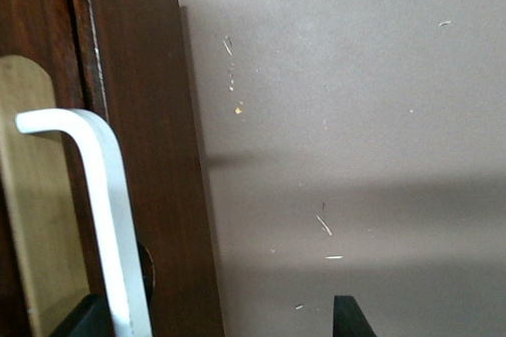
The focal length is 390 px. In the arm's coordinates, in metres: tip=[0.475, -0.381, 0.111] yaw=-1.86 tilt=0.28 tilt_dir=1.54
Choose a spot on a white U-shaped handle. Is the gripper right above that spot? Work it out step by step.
White U-shaped handle: pixel (97, 142)
Spot straight below the gripper: (275, 219)
Gap right in the image ~ -0.030 m
Gap up in the image ~ 0.072 m
Image right, in the arm's axes = (cos(yaw), sin(yaw)) = (cos(-1.86), sin(-1.86)) = (-0.285, -0.958)
Image up, in the arm's axes = (-sin(yaw), cos(yaw)) = (0.958, -0.285)
Move = gap right * image right + gap up * image up = -0.030 * (-0.285, -0.958) + 0.072 * (0.958, -0.285) = (0.078, 0.008) m
Target = tip + move = (0.475, -0.381) + (0.078, 0.008) = (0.553, -0.373) m
Distance to move = sqrt(0.078**2 + 0.008**2) = 0.078 m
Lined up (within 0.02 m)? 0.078 >= 0.02, so no
